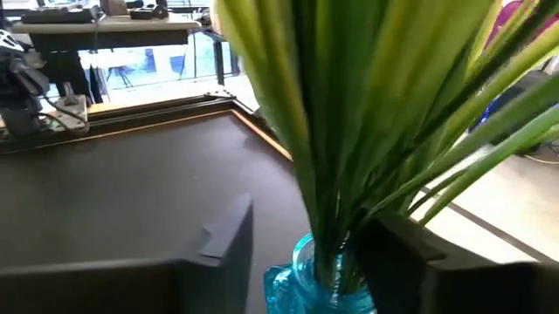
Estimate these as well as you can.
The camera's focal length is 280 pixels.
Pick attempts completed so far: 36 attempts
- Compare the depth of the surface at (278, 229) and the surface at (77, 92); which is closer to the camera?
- The surface at (278, 229)
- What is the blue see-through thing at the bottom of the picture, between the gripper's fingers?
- It is a blue glass-like vase.
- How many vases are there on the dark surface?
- There is one vase.
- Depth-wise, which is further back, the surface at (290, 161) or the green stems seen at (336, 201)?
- The surface at (290, 161)
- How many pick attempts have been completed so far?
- 36 attempts
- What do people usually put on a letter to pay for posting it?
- A postage stamp
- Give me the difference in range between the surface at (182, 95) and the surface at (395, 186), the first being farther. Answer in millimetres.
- 575 millimetres
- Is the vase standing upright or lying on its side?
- Standing upright
